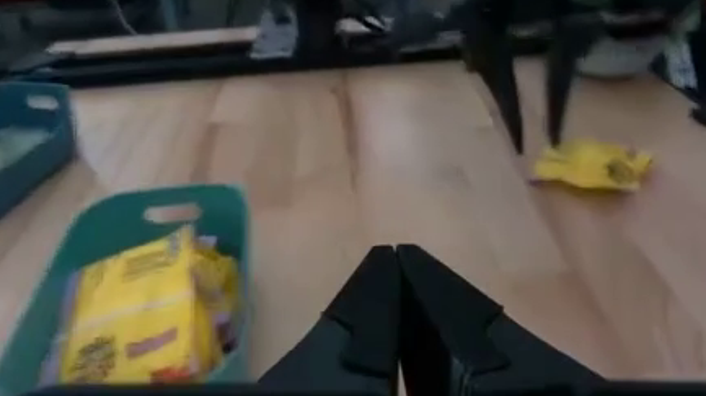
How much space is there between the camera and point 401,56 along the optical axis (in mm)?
620

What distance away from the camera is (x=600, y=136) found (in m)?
0.468

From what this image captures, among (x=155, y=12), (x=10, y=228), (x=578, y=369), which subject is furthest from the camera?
(x=155, y=12)

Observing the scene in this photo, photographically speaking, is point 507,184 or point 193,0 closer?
point 507,184

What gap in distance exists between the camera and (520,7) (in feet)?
1.094

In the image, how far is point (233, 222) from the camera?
0.333 meters

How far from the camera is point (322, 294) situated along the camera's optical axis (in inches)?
13.04

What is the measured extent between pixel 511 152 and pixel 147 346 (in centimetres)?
33.0

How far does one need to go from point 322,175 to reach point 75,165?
230mm

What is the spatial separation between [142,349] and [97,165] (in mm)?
286

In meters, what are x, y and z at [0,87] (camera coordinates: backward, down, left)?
(-0.491, -0.106, 0.338)

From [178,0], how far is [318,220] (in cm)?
253.0

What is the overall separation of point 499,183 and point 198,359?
0.270 m

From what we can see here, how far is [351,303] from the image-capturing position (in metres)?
0.078

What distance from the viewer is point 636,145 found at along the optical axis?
452 mm

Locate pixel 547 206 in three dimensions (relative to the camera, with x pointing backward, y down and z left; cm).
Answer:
(-39.2, 0.6, -14.2)

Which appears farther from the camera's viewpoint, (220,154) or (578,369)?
(220,154)

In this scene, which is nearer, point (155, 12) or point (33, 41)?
point (155, 12)

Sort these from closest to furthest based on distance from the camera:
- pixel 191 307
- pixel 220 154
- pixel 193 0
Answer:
pixel 191 307 < pixel 220 154 < pixel 193 0

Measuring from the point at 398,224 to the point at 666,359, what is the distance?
178 millimetres

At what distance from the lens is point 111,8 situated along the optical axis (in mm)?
2505

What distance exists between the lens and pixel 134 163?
471mm

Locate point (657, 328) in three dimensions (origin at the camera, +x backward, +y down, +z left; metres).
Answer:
(-0.297, 0.072, -0.168)
